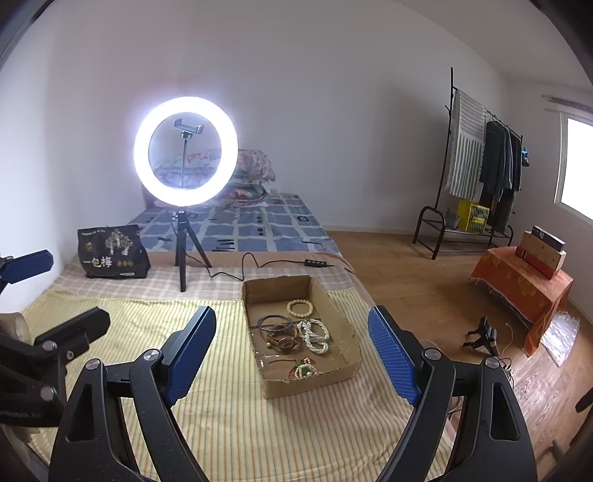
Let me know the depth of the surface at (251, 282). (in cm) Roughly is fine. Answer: 50 centimeters
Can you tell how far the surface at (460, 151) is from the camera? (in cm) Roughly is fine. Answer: 139 centimeters
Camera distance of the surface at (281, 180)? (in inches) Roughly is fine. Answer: 68 inches
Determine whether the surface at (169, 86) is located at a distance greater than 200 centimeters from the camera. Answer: no
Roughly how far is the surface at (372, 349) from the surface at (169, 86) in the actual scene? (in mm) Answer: 1844 millimeters
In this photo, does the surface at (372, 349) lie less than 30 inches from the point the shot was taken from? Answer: yes
